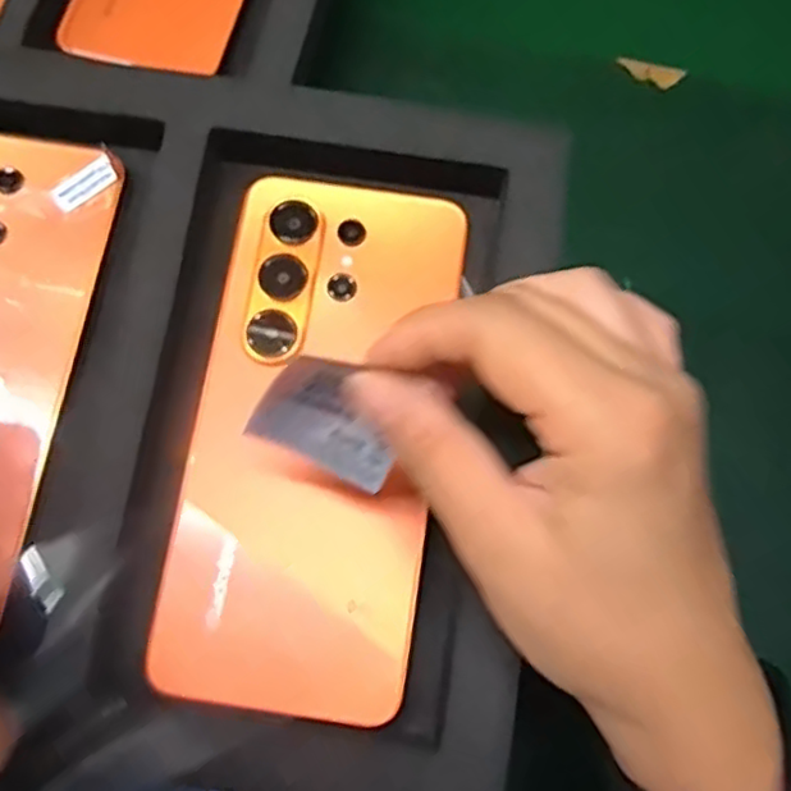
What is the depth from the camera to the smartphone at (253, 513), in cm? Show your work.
Edge pixels: (355, 187), (270, 713)
Actual span parallel to the image plane ~ 17.0 cm
Span in the image = sqrt((355 - 270)**2 + (713 - 187)**2) = 533 px
Focal length ~ 800 px
Depth = focal length * actual span / span in the image = 800 * 17.0 / 533 = 25.5 cm
